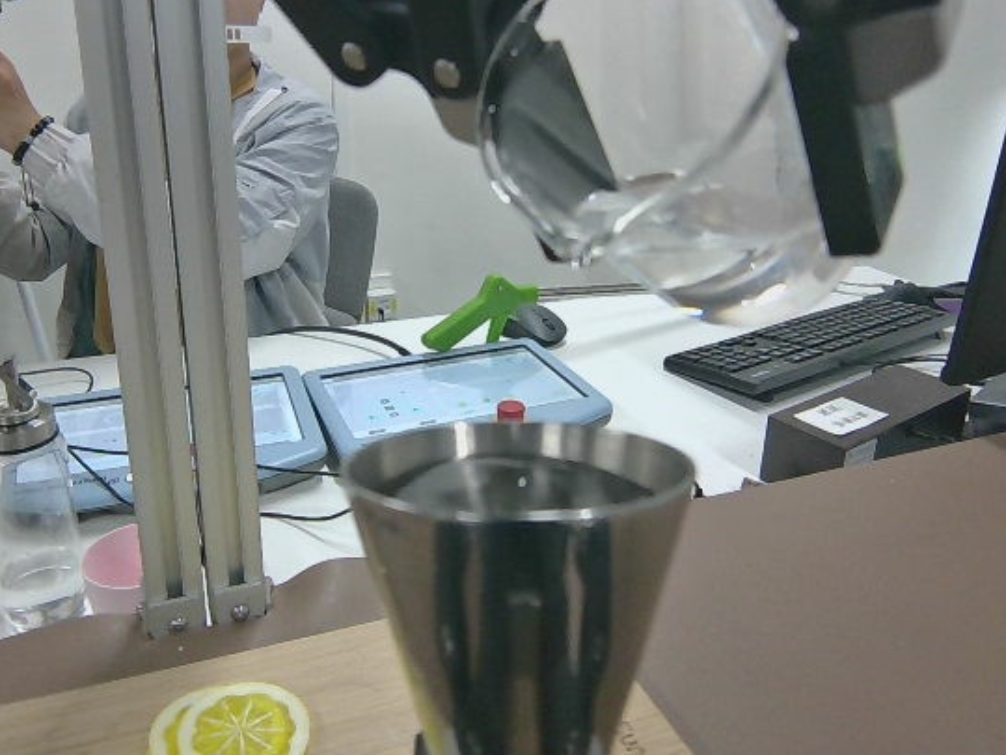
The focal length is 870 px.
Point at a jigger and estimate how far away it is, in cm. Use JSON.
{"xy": [520, 541], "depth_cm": 9.5}
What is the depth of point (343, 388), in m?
0.963
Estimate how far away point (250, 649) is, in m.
0.457
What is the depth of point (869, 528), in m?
0.581
